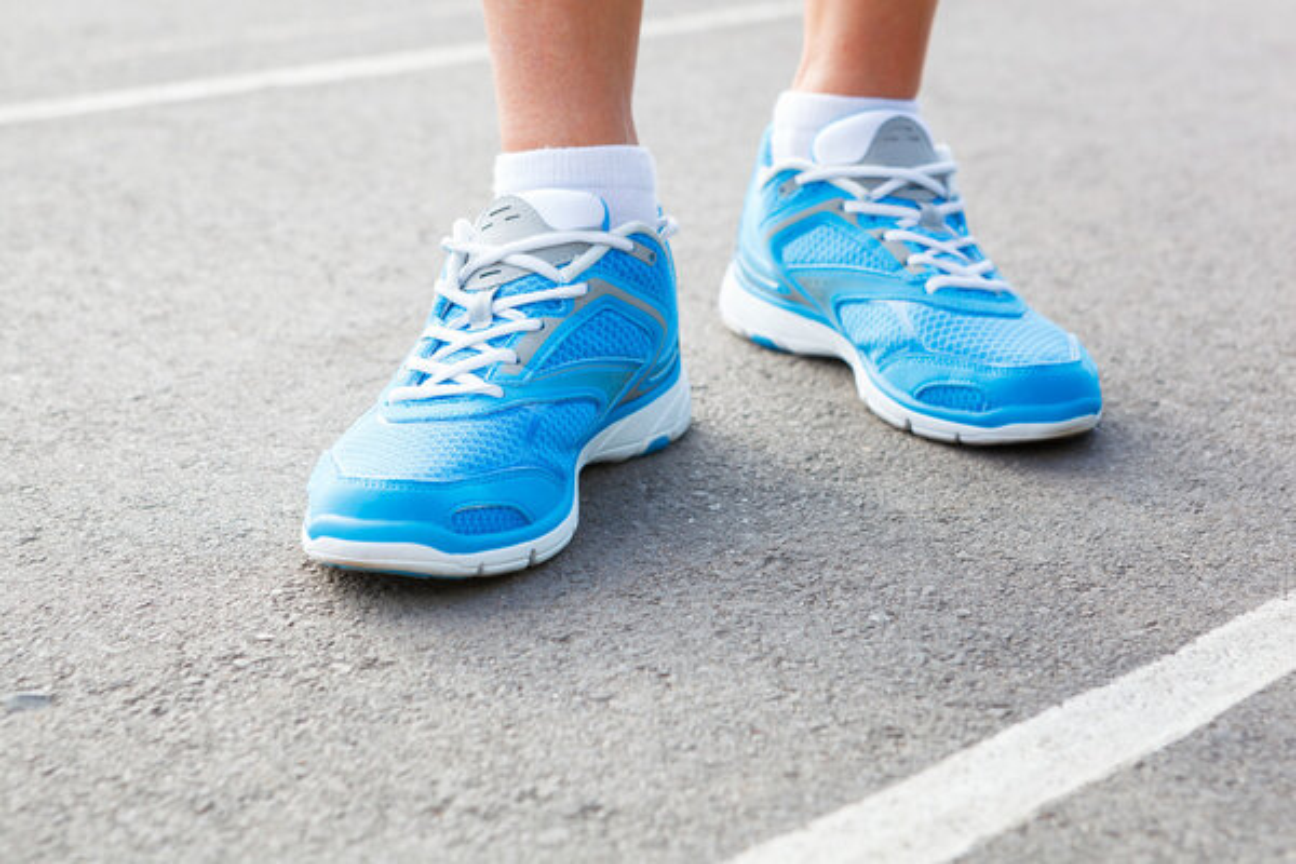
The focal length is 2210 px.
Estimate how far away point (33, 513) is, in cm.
92.5
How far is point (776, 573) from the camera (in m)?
0.88
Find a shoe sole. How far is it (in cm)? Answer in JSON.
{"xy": [523, 554], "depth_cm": 87.4}
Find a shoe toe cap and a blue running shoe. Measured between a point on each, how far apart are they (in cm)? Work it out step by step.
Shoe toe cap: pixel (437, 508), depth ≈ 85.6 cm
Blue running shoe: pixel (510, 394), depth ≈ 90.4 cm
Gap in the image plane ≈ 5.2 cm
Depth gap = 90.4 − 85.6 = 4.8 cm
Distance = √(gap in the image plane² + depth gap²) = √(5.2² + 4.8²) = 7.1 cm
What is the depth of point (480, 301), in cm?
91.4
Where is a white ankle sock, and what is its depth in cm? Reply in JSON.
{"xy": [586, 176], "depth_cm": 93.2}
